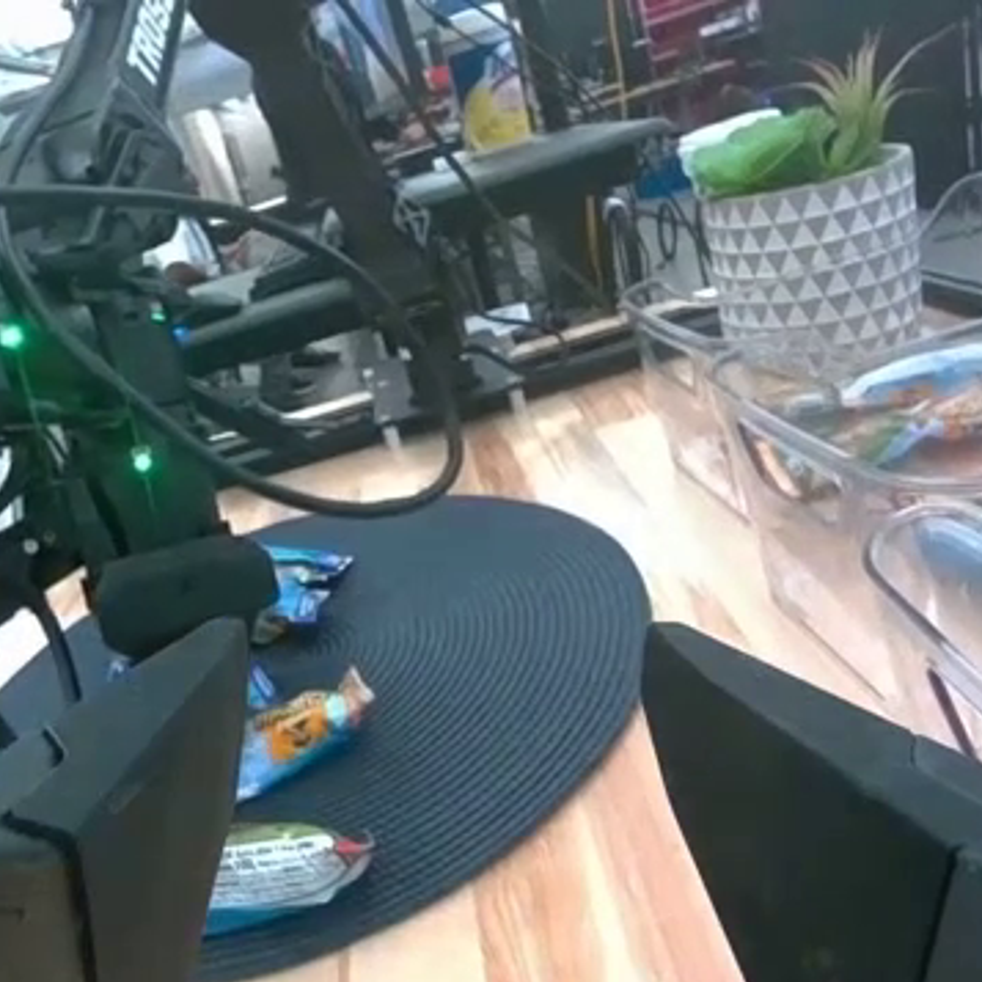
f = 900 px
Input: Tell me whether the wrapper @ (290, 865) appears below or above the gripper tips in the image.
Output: Below
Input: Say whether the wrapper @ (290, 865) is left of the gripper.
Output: Yes
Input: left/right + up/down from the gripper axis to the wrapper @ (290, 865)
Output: 3.5 centimetres left, 17.0 centimetres down
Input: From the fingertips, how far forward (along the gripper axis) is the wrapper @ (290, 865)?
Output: About 14.7 centimetres
